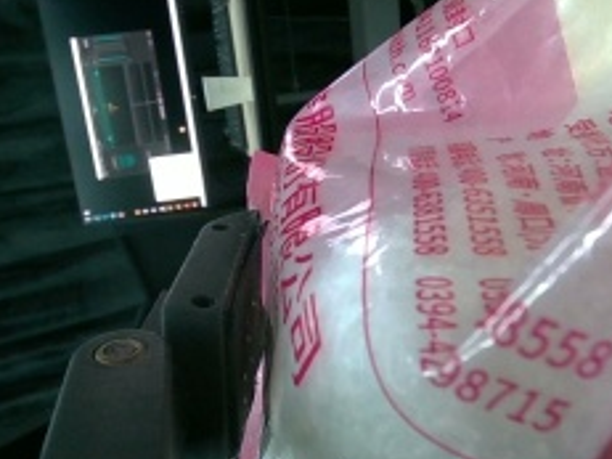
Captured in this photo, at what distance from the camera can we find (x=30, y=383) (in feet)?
8.377

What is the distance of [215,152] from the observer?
208.1cm

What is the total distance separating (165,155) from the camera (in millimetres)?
2064

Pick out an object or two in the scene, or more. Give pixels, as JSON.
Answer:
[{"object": "bag", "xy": [502, 287]}]

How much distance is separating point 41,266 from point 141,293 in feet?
1.425

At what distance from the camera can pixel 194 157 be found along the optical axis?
2.072m

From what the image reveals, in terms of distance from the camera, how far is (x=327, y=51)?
233.5 centimetres

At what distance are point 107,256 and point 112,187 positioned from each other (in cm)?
51.3

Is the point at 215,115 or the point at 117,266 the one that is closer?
the point at 215,115

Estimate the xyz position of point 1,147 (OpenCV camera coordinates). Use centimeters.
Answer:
(-123.6, -33.1, 238.6)

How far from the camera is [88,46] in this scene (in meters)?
2.013

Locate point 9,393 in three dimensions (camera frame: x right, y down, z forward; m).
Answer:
(-1.320, 0.734, 2.553)

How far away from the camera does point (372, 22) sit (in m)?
1.798

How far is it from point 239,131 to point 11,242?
1.281 metres

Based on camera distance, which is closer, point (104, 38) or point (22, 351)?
point (104, 38)

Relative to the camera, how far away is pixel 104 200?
6.832ft

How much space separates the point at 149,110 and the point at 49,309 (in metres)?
1.060
